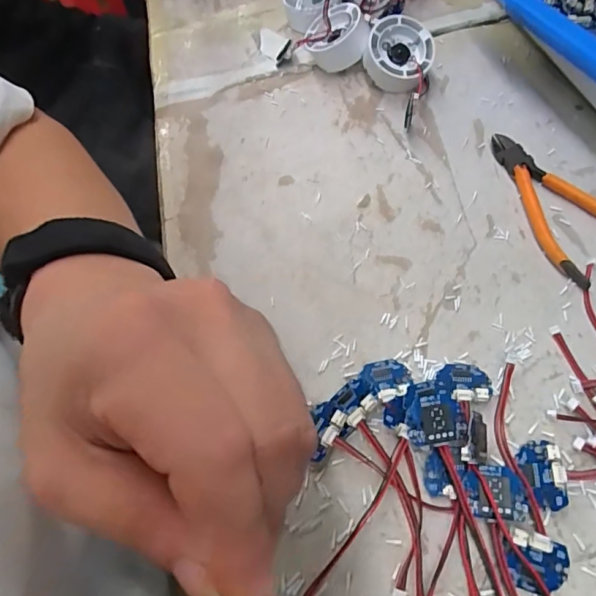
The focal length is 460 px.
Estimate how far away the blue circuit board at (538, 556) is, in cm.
19.5
